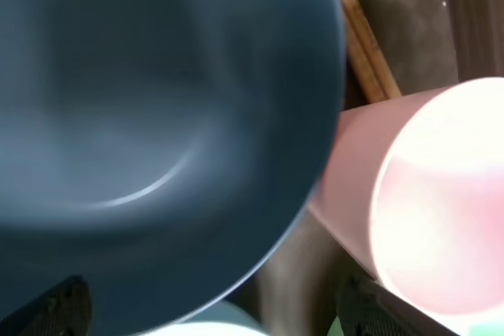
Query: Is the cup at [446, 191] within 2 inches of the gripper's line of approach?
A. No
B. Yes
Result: A. No
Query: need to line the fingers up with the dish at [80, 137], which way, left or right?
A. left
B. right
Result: A. left
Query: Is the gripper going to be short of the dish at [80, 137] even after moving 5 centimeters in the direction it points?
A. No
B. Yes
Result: B. Yes
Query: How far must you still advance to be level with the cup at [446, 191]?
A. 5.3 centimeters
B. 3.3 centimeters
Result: A. 5.3 centimeters
